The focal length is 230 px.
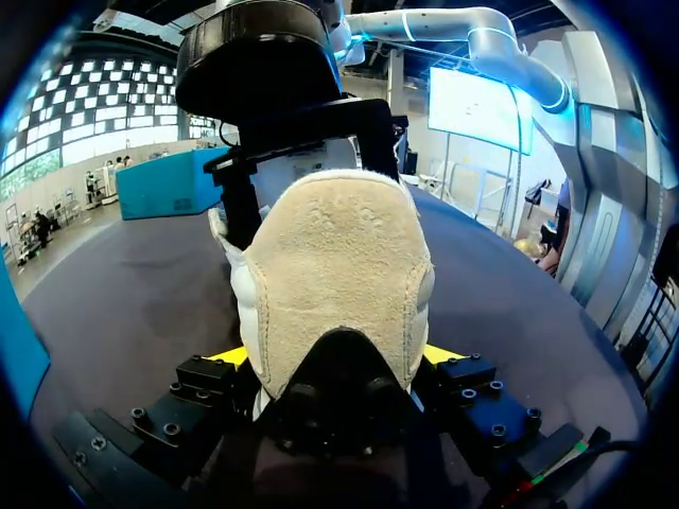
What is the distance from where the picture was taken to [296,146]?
4.56 inches

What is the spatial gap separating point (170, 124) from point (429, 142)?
6.789 meters

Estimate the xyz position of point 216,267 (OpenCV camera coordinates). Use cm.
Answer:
(-13.7, 0.9, 22.9)

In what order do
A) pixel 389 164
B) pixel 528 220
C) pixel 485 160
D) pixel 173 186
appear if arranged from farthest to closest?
pixel 485 160 → pixel 528 220 → pixel 173 186 → pixel 389 164

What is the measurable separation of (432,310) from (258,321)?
15.9 centimetres

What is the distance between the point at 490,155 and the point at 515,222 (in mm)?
1057

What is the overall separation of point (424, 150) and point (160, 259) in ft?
16.329

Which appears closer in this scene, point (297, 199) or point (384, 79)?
point (297, 199)

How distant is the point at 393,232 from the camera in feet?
0.246

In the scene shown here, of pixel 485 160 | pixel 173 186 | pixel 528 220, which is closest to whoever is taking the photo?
pixel 173 186

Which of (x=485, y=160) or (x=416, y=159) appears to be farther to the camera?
(x=416, y=159)

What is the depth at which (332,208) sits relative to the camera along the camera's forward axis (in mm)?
72

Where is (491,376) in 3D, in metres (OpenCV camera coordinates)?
(0.060, 0.046, 0.064)

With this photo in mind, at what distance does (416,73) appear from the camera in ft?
13.652

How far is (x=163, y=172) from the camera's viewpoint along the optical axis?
0.351m

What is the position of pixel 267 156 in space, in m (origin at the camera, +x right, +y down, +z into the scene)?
(-0.043, -0.063, 0.122)

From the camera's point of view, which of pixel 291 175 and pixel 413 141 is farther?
pixel 413 141

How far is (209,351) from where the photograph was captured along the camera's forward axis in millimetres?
130

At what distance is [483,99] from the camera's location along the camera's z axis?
1.264m

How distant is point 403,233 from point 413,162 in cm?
438.6

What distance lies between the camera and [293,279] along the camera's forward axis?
0.244 feet

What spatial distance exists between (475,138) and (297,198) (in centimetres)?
217.4

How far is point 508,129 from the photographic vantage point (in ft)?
4.223
